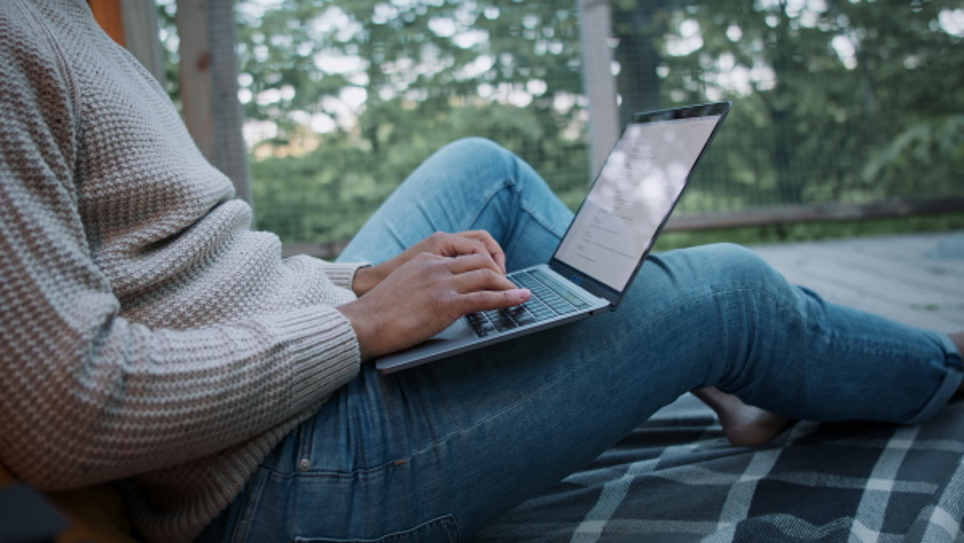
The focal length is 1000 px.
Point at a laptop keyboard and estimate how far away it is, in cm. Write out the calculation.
Location: (532, 309)
Edge pixels: (469, 325), (571, 291)
Apparent size = √((571 - 469)² + (325 - 291)²) = 108 px
Physical size ≈ 9.4 cm
Depth = focal length · physical size / apparent size = 1000 · 9.4 / 108 = 87.0 cm
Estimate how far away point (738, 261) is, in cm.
96.3
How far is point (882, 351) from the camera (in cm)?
100.6
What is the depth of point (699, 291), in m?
0.93
